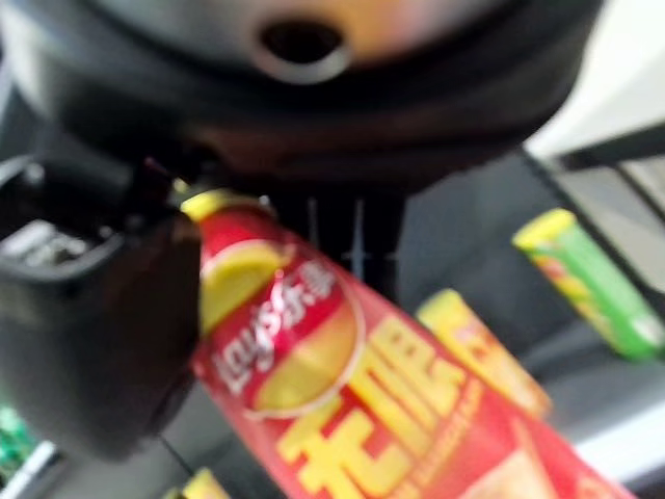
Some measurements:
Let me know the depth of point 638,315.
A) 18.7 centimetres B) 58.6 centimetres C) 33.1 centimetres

C) 33.1 centimetres

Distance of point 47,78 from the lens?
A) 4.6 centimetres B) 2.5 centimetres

A) 4.6 centimetres

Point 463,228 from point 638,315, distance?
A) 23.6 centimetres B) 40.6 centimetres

A) 23.6 centimetres

